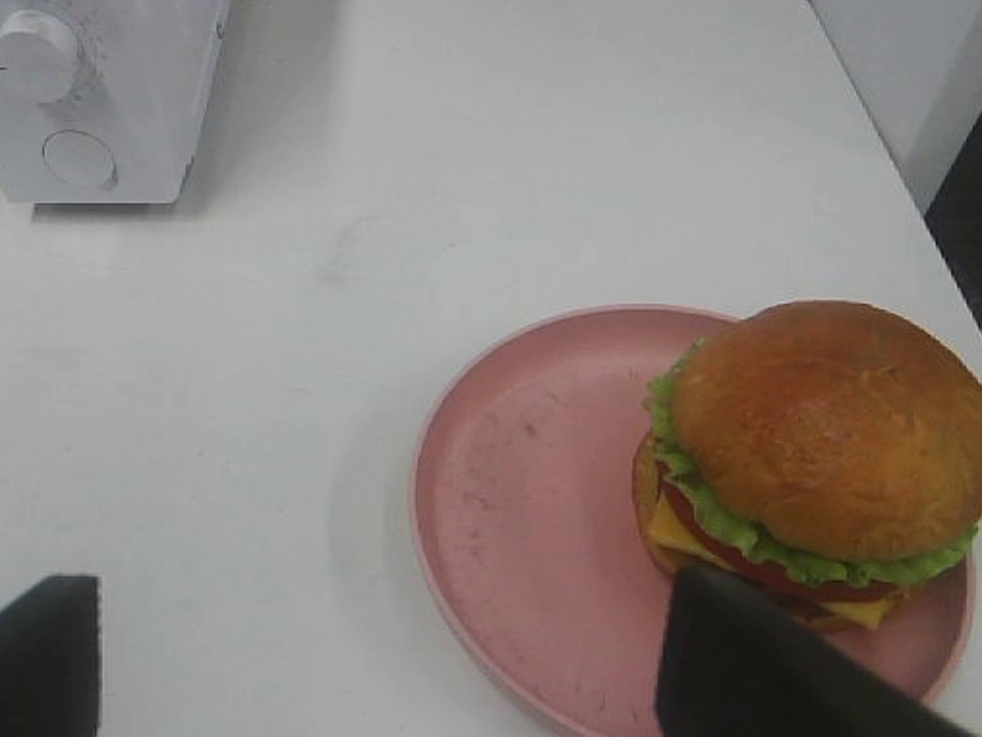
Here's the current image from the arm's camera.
In the left-right direction, the pink dish near (536, 525) is displaced from the claw by 70 mm right.
Ignoring sideways offset, the pink dish near (536, 525) is ahead of the fingertips along the tool axis by 250 mm.
